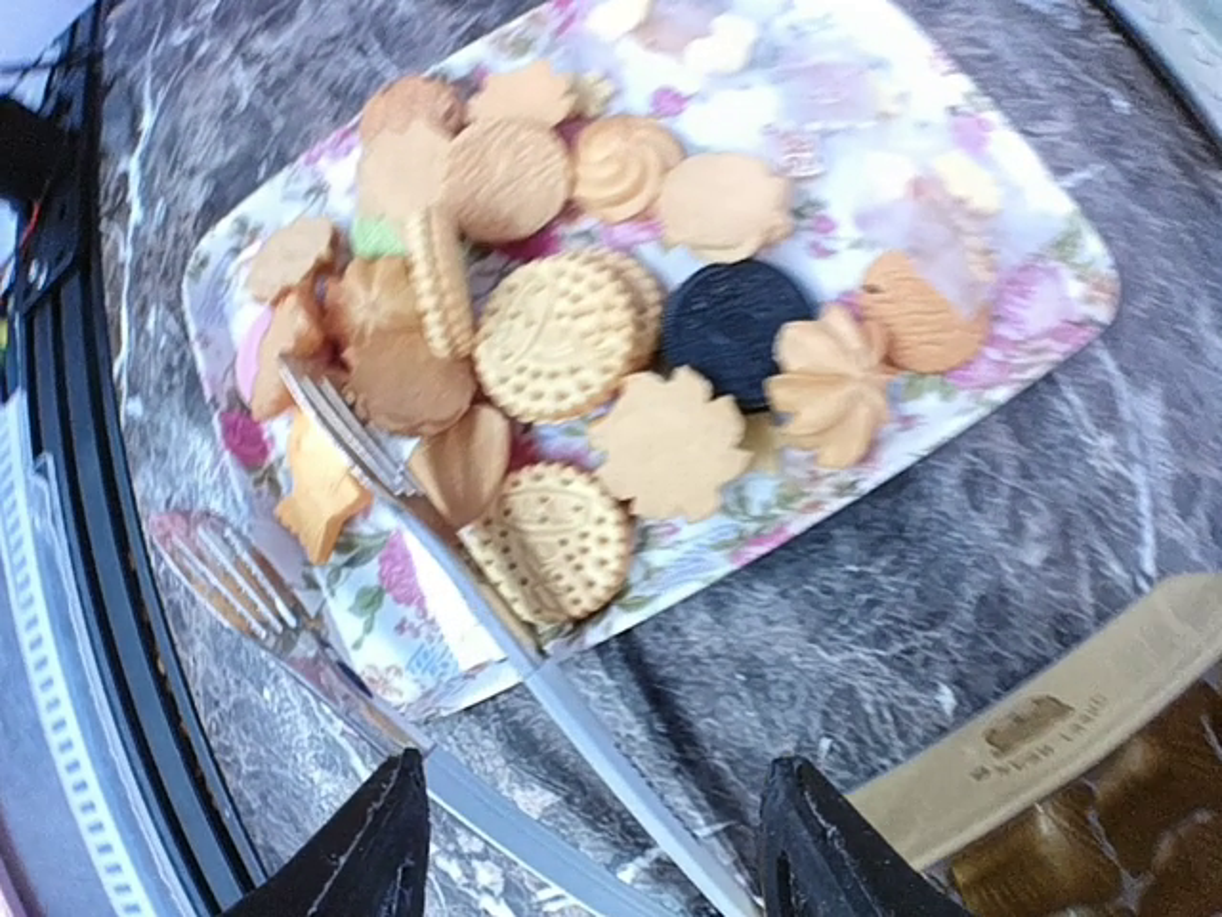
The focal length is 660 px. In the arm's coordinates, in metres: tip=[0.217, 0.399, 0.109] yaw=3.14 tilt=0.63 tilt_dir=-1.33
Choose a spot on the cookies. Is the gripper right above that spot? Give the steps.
Cookies: pixel (556, 335)
Going straight down, the gripper lands at: (654, 685)
Error right in the image ≈ -0.023 m
Error up in the image ≈ 0.099 m
Image right, in the arm's axes = (cos(yaw), sin(yaw)) = (cos(3.14), sin(3.14)) = (-1.000, 0.002)
Image up, in the arm's axes = (-sin(yaw), cos(yaw)) = (-0.002, -1.000)
Move = error right * image right + error up * image up = -0.023 * (-1.000, 0.002) + 0.099 * (-0.002, -1.000) = (0.023, -0.099) m
New position = tip + move = (0.217, 0.399) + (0.023, -0.099) = (0.240, 0.300) m
Distance to move = sqrt(0.023^2 + (-0.099)^2) = 0.102 m
Lined up (within 0.02 m)? 0.102 >= 0.02, so no
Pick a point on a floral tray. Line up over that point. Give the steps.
Floral tray: pixel (1041, 287)
Going straight down, the gripper lands at: (654, 685)
Error right in the image ≈ 0.131 m
Error up in the image ≈ 0.117 m
Image right, in the arm's axes = (cos(yaw), sin(yaw)) = (cos(3.14), sin(3.14)) = (-1.000, 0.002)
Image up, in the arm's axes = (-sin(yaw), cos(yaw)) = (-0.002, -1.000)
Move = error right * image right + error up * image up = 0.131 * (-1.000, 0.002) + 0.117 * (-0.002, -1.000) = (-0.131, -0.117) m
New position = tip + move = (0.217, 0.399) + (-0.131, -0.117) = (0.086, 0.282) m
Distance to move = sqrt((-0.131)^2 + (-0.117)^2) = 0.176 m
Lined up to begin with (within 0.02 m)? 0.176 >= 0.02, so no
